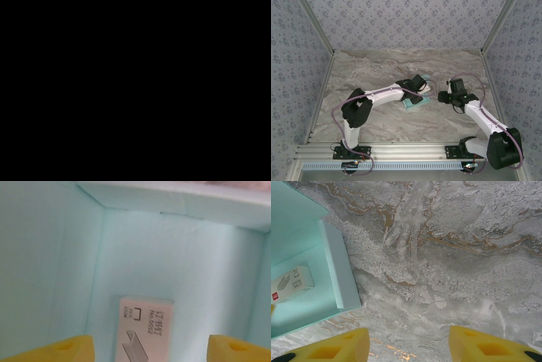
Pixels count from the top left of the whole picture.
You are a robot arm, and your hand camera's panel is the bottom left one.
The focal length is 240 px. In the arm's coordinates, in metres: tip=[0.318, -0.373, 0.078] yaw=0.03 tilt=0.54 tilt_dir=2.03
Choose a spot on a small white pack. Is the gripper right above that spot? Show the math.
Small white pack: pixel (142, 353)
Where the gripper would land: (168, 323)
Error right in the image ~ -0.015 m
Error up in the image ~ -0.017 m
Image right, in the arm's axes = (cos(yaw), sin(yaw)) = (cos(0.03), sin(0.03)) = (1.000, 0.030)
Image up, in the arm's axes = (-sin(yaw), cos(yaw)) = (-0.030, 1.000)
Move = error right * image right + error up * image up = -0.015 * (1.000, 0.030) + (-0.017) * (-0.030, 1.000) = (-0.014, -0.017) m
Goal = tip + move = (0.318, -0.373) + (-0.014, -0.017) = (0.304, -0.390) m
Distance to move = sqrt((-0.014)**2 + (-0.017)**2) = 0.022 m
Lined up (within 0.02 m)? 0.022 >= 0.02, so no
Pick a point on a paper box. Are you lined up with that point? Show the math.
Paper box: pixel (193, 264)
Where the gripper would land: (168, 323)
Error right in the image ~ 0.013 m
Error up in the image ~ 0.034 m
Image right, in the arm's axes = (cos(yaw), sin(yaw)) = (cos(0.03), sin(0.03)) = (1.000, 0.030)
Image up, in the arm's axes = (-sin(yaw), cos(yaw)) = (-0.030, 1.000)
Move = error right * image right + error up * image up = 0.013 * (1.000, 0.030) + 0.034 * (-0.030, 1.000) = (0.012, 0.034) m
Goal = tip + move = (0.318, -0.373) + (0.012, 0.034) = (0.330, -0.339) m
Distance to move = sqrt(0.012**2 + 0.034**2) = 0.036 m
Lined up (within 0.02 m)? 0.036 >= 0.02, so no
